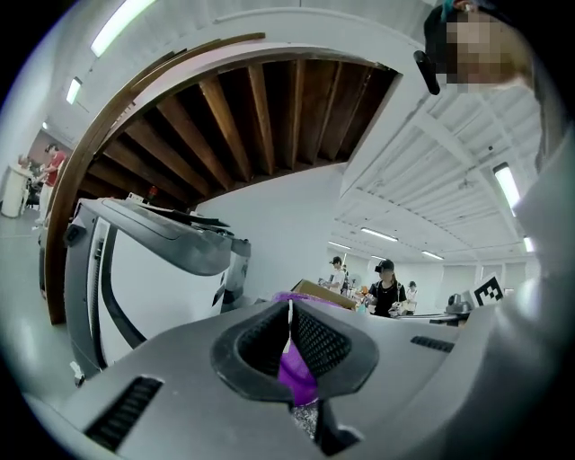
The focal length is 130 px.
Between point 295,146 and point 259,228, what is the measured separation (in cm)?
96.0

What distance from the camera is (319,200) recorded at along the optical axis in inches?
62.88

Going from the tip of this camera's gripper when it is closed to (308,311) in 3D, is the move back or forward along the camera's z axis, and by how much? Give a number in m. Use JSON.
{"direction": "back", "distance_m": 0.020}

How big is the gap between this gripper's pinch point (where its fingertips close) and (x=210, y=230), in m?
0.490

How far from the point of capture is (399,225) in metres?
2.862

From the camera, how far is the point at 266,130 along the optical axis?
0.971m

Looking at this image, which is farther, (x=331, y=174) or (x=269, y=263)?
(x=331, y=174)

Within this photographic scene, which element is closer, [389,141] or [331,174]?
[389,141]

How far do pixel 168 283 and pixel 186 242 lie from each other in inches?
4.65

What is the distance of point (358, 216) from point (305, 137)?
8.967ft

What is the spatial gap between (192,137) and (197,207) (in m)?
0.981

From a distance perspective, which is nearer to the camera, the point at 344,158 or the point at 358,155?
the point at 358,155

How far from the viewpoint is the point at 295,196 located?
1.577 meters

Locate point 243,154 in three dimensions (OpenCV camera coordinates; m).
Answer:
(-0.429, -0.769, 1.204)

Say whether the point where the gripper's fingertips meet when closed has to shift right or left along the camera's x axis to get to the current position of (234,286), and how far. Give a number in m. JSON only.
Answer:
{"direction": "left", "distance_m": 0.436}

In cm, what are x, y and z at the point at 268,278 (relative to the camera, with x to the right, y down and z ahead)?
(-20.9, 50.7, 143.8)

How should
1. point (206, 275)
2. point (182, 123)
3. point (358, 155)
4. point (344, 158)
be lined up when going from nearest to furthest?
point (206, 275), point (182, 123), point (358, 155), point (344, 158)

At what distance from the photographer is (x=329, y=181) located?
1.642 metres

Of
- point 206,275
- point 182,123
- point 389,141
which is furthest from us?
point 389,141

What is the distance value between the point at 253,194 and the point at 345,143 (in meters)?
1.310

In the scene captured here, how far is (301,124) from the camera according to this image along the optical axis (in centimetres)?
106.5

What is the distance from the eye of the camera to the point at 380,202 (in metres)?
2.363

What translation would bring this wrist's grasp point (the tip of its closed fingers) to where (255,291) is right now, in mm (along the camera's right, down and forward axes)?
(-357, 606, 1296)

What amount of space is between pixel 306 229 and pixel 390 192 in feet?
6.028

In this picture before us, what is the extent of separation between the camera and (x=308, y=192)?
159.4cm

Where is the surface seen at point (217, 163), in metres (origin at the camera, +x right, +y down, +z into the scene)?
(-0.690, -0.691, 1.177)

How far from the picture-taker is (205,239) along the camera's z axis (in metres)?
0.394
